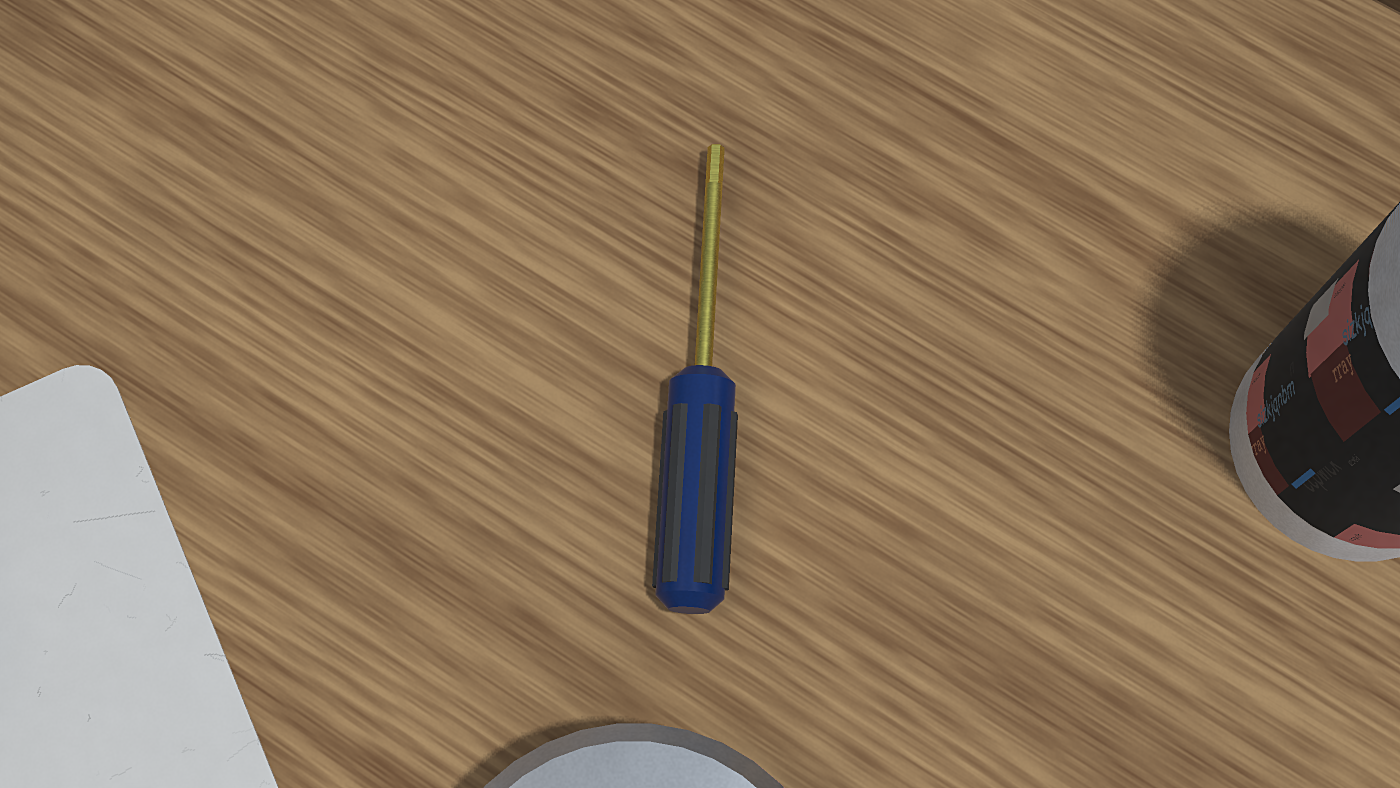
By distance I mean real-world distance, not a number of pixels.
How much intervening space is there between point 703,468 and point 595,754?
70 millimetres

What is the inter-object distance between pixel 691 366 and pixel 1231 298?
0.13 metres

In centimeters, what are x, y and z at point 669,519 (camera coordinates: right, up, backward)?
(-0.7, -2.8, -40.1)

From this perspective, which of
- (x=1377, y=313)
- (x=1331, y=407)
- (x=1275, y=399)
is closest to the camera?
(x=1377, y=313)

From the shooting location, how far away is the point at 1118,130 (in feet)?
1.45

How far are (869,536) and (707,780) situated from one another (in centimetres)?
7.6

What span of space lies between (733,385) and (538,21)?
110 millimetres

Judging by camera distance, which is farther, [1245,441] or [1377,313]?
[1245,441]

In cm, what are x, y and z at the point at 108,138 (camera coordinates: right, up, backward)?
(-14.5, 6.3, -44.6)

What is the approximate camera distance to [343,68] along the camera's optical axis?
45.0 centimetres

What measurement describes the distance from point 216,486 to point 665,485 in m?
0.10

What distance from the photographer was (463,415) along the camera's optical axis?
1.391ft

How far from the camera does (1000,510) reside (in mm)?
415

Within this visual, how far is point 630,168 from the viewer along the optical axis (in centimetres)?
44.1

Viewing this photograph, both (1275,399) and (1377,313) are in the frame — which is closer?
(1377,313)

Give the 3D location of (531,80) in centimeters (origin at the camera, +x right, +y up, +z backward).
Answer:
(-4.2, 7.7, -44.8)

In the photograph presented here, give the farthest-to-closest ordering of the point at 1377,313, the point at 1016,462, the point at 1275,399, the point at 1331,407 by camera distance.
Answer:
the point at 1016,462, the point at 1275,399, the point at 1331,407, the point at 1377,313

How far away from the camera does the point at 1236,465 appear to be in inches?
16.38

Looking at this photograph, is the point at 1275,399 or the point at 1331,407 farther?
the point at 1275,399

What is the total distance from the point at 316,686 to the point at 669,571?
0.08 m

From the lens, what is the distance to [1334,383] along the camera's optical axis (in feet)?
1.14

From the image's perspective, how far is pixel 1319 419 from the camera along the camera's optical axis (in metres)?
0.36

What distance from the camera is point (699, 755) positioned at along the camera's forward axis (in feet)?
1.20
